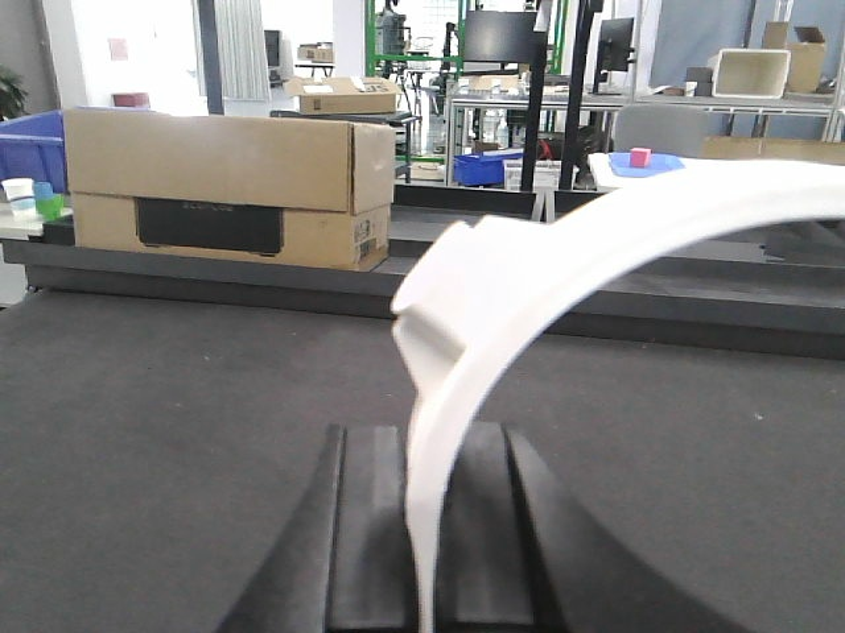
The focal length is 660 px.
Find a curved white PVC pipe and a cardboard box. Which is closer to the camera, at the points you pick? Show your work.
Curved white PVC pipe: at (491, 284), depth ≈ 8.8 cm
Cardboard box: at (227, 187), depth ≈ 98.9 cm
Comparison: 8.8 < 98.9
Closer to the camera: curved white PVC pipe
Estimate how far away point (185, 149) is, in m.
0.979
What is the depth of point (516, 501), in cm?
8.9
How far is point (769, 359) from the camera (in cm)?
89.8
